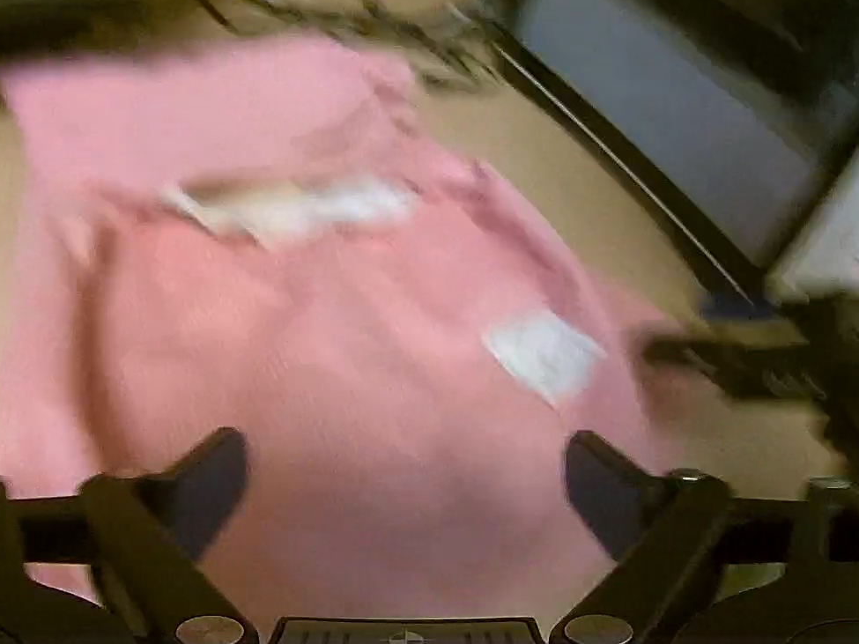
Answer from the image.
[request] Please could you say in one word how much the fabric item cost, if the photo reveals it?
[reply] Unknown
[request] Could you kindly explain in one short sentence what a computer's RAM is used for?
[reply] RAM temporarily holds the data and programs a computer is actively using.
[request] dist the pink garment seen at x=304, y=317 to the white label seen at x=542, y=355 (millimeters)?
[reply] 111 millimeters.
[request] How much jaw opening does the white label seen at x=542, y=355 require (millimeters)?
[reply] 50 millimeters.
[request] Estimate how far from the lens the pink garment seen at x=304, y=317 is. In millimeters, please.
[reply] 274 millimeters.
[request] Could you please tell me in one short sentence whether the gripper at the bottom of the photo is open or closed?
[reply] The gripper is open.
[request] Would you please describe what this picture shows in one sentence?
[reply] A blurry view from above a gripper shows a pink piece of fabric with white patches lying on a tan surface, with dark equipment off to the right.
